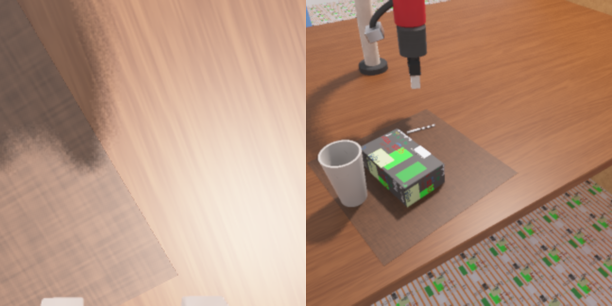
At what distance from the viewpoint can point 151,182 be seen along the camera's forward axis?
214 mm

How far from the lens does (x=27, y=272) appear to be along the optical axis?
21.6 cm

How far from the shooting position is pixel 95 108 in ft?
0.68

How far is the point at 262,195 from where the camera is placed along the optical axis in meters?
0.22
